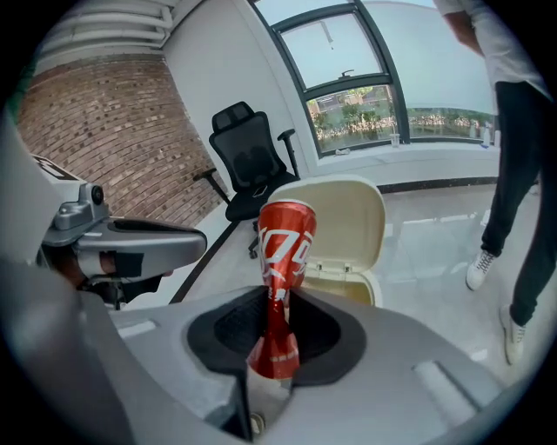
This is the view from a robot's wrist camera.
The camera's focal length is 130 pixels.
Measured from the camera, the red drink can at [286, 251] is 0.097 m away.
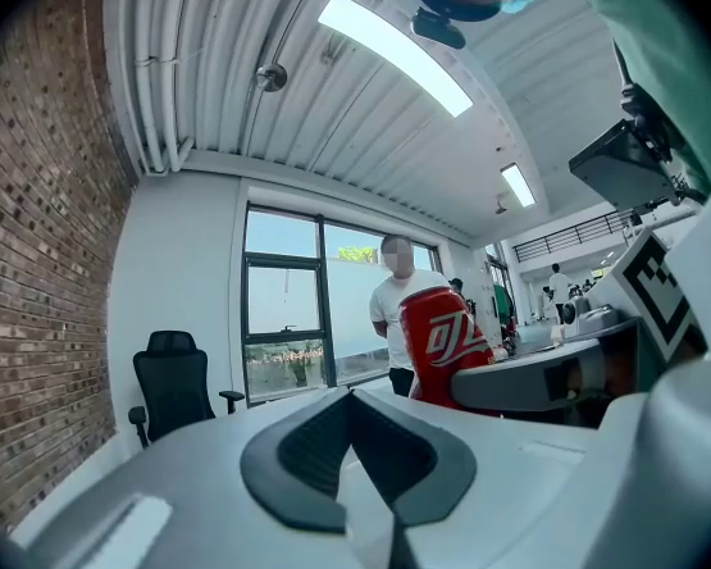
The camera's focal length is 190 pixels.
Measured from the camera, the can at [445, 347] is 0.130 m away.
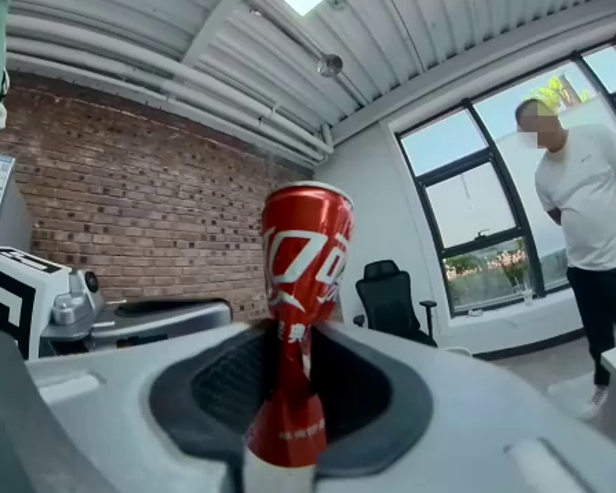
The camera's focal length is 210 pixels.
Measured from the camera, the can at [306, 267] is 0.099 m away.
